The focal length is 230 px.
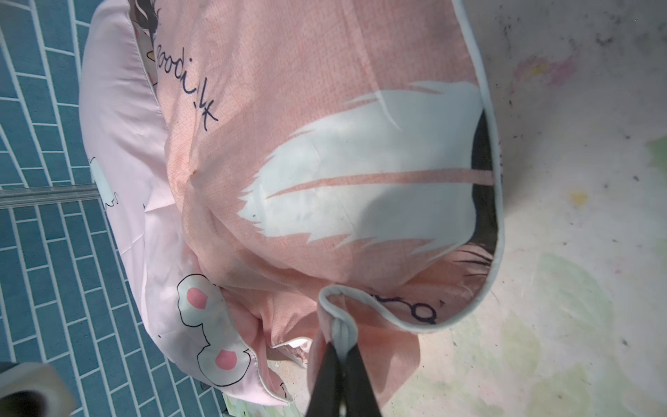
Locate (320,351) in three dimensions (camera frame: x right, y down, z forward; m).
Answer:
(-0.005, 0.053, 0.096)

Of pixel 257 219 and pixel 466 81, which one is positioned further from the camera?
pixel 257 219

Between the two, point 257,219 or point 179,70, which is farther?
point 179,70

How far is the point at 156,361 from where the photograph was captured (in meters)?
0.66

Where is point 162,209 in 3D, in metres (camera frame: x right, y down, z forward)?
(-0.251, -0.005, 0.344)

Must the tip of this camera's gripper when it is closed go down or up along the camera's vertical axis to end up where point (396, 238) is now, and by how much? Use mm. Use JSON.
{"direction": "up", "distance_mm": 39}

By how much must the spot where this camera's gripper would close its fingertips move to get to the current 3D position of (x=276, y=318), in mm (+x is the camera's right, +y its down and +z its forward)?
(-76, 81, 217)

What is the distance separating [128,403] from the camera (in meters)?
0.59

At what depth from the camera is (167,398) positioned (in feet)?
2.11

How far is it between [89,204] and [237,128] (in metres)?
0.81

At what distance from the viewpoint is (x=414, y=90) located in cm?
10.1

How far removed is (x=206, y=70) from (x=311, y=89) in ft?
0.42

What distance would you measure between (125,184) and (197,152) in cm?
28.1

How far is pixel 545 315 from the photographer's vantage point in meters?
0.15

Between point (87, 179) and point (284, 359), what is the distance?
2.550ft

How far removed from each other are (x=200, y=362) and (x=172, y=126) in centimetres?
27.8

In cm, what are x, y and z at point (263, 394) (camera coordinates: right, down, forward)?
(-8.9, 21.5, 29.7)

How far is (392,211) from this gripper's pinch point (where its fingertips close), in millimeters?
60

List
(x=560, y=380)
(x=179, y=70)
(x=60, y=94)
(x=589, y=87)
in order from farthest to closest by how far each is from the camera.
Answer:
(x=60, y=94) > (x=179, y=70) > (x=560, y=380) > (x=589, y=87)

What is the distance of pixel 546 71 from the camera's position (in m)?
0.13

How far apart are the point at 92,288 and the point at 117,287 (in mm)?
51

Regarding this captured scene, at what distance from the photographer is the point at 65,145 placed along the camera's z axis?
56.9 cm

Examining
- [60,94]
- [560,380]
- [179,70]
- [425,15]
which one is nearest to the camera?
[425,15]

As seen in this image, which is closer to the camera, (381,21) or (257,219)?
(381,21)

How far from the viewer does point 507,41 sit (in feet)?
0.45

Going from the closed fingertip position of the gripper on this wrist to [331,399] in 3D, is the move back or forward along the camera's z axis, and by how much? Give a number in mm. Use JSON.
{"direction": "back", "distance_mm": 30}

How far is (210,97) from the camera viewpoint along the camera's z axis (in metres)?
0.19
